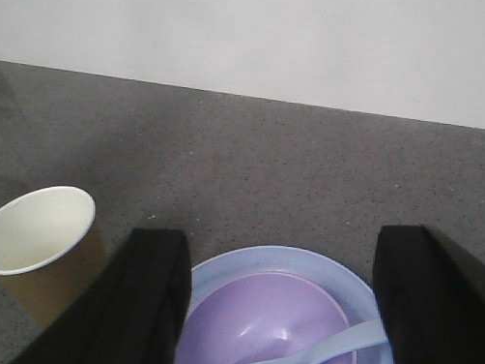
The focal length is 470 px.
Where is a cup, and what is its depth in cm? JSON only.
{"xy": [40, 243], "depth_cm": 40.8}
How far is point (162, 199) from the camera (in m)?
0.57
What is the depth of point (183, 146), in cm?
65.7
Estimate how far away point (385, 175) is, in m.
0.57
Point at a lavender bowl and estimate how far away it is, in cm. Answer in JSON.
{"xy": [265, 316], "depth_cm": 40.0}
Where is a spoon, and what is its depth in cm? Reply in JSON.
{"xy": [368, 333], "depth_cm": 32.9}
